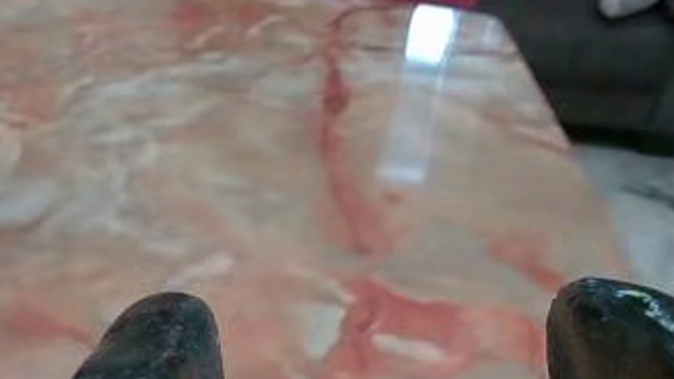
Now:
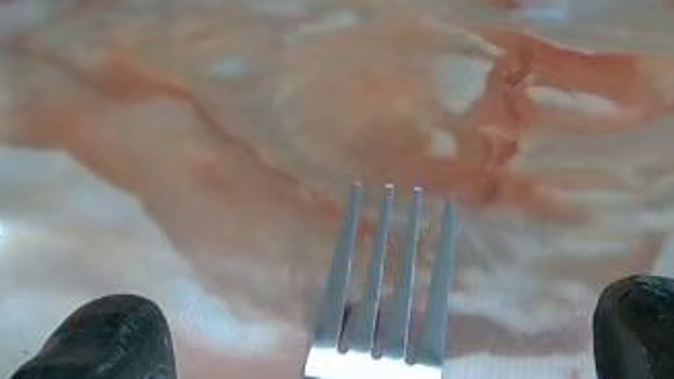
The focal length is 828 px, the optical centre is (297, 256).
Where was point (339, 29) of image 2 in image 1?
[217, 273]
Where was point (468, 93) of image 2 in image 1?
[325, 340]
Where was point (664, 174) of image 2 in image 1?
out of view
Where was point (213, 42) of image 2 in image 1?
[108, 283]
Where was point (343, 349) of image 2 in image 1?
out of view
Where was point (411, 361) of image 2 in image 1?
out of view
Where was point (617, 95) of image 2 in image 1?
[444, 343]
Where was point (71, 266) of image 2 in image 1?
out of view
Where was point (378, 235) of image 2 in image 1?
out of view
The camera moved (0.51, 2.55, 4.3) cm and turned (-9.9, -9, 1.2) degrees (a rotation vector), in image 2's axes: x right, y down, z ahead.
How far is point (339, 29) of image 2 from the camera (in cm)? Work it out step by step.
In image 1: (217, 273)
Lens distortion: small
With the camera's turn undone = (217, 273) rotated by (9.9, 9, -1.2) degrees = (346, 129)
Parallax in y = 129 - 29 = 100 px
Pixels from centre = 129 - 256 = -127 px
Depth = (focal length · move down - pixels from centre · move ahead) / parallax = (828 · 2.55 - (-127) · 4.3) / 100 = (2111.4 - (-546.1)) / 100 = 2657.5 / 100 = 26.6 cm
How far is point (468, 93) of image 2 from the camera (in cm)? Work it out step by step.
In image 1: (325, 340)
Lens distortion: small
With the camera's turn undone = (325, 340) rotated by (9.9, 9, -1.2) degrees = (457, 194)
Parallax in y = 194 - 93 = 101 px
Pixels from centre = 194 - 256 = -62 px
Depth = (focal length · move down - pixels from centre · move ahead) / parallax = (828 · 2.55 - (-62) · 4.3) / 101 = (2111.4 - (-266.6)) / 101 = 2378 / 101 = 23.5 cm
